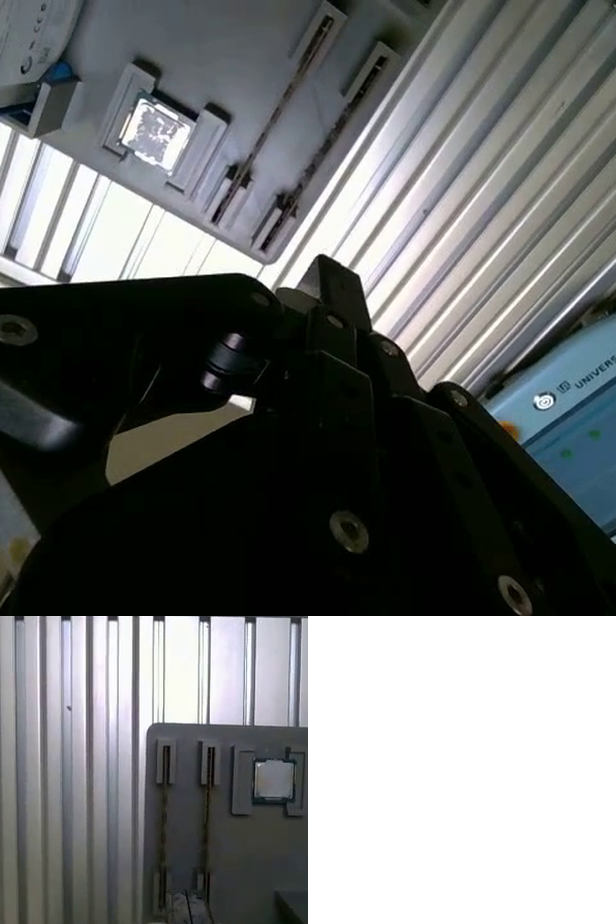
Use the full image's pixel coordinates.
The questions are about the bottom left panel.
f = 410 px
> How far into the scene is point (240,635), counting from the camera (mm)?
350
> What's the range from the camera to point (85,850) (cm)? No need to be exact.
36
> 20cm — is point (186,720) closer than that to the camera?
no
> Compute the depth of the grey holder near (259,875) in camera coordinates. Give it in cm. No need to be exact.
35
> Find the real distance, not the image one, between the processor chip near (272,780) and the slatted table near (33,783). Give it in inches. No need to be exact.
8
